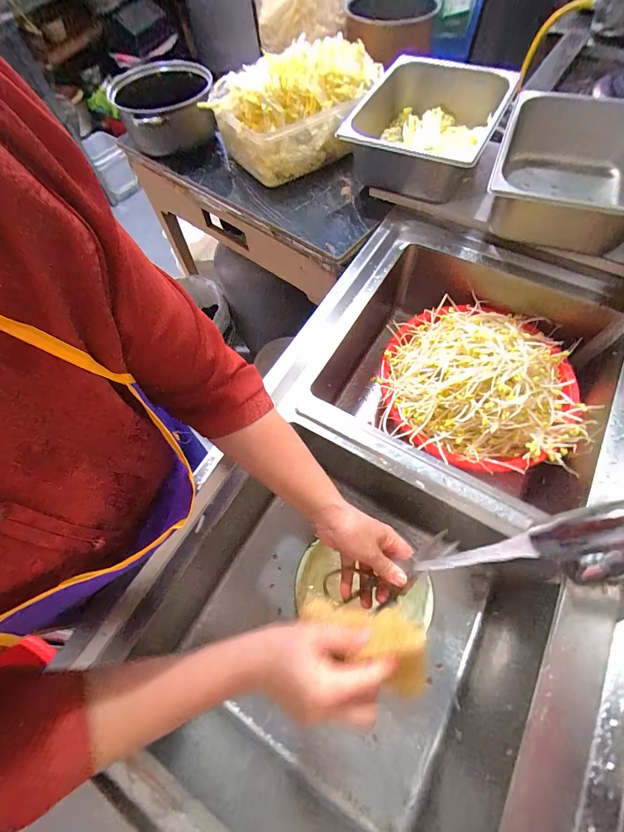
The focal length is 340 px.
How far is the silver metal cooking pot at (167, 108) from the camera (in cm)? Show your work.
Opposite edges: (106, 87), (212, 87)
Physical span ≈ 25.1 cm
Span in pixels = 212 - 106 = 106 px
Distance = focal length · physical span / span in pixels = 340 · 25.1 / 106 = 80.5 cm
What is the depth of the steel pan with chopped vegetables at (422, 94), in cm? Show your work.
Opposite edges: (357, 179), (517, 73)
Physical span ≈ 39.0 cm
Span in pixels = √((517 - 357)² + (179 - 73)²) = 192 px
Distance = focal length · physical span / span in pixels = 340 · 39.0 / 192 = 69.1 cm
